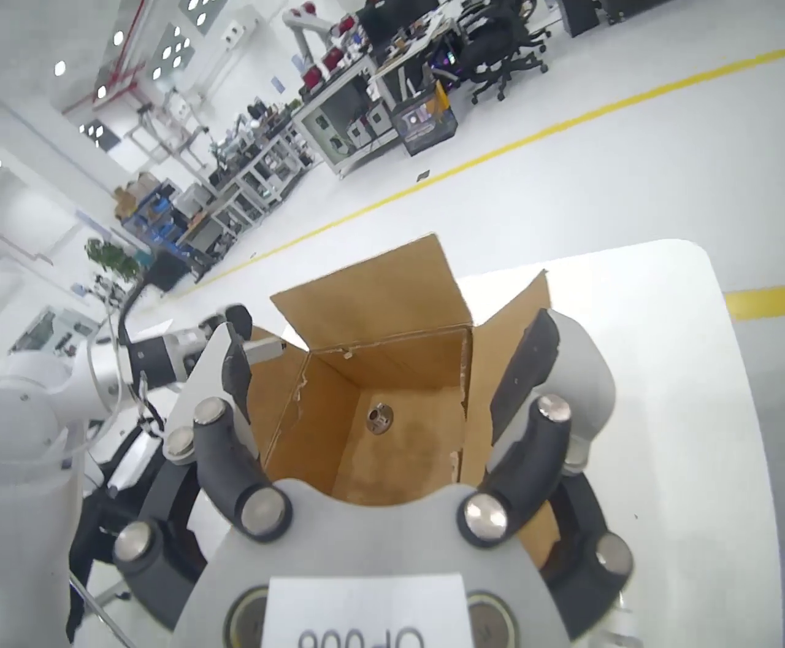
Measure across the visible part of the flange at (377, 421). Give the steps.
Actual span ≈ 5.7 cm
Edge pixels: (369, 430), (391, 407)
Span in pixels = √((391 − 369)² + (430 − 407)²) = 32 px
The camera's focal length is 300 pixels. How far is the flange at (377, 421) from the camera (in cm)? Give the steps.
Distance = focal length × actual span ÷ span in pixels = 300 × 5.7 ÷ 32 = 53.4 cm
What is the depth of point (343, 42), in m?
3.03
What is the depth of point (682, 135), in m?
1.20
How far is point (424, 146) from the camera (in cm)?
278.4
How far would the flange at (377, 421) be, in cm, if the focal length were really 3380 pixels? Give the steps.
Distance = focal length × actual span ÷ span in pixels = 3380 × 5.7 ÷ 32 = 602.1 cm
